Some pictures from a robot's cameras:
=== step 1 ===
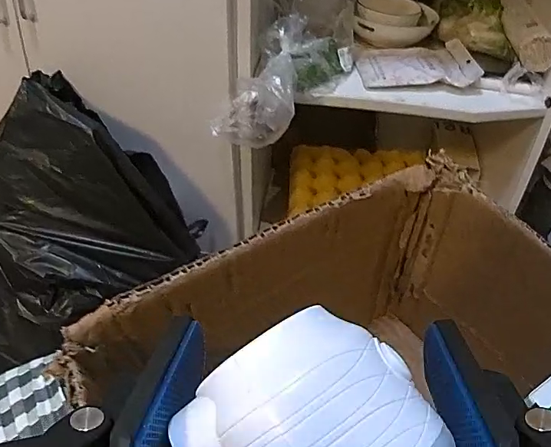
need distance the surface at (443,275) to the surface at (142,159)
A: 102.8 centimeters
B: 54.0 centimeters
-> B
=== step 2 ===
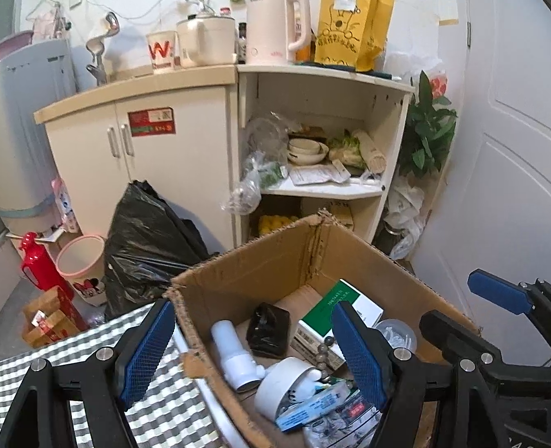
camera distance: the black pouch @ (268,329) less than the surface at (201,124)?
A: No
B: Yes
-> B
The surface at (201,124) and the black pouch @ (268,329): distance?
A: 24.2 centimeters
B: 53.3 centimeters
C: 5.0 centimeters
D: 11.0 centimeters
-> B
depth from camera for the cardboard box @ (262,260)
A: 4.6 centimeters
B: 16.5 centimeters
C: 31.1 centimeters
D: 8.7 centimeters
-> C
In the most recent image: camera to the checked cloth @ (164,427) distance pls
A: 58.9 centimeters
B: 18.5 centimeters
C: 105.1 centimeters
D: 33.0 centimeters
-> B
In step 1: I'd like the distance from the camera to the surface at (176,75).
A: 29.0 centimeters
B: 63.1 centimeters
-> B
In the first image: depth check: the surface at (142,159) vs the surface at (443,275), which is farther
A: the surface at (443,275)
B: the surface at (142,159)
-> B
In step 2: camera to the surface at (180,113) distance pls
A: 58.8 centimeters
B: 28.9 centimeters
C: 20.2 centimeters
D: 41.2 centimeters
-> A
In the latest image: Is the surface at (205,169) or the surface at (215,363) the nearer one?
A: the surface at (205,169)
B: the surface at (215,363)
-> B
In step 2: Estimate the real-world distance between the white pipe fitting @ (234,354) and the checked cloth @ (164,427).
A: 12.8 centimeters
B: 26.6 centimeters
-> A
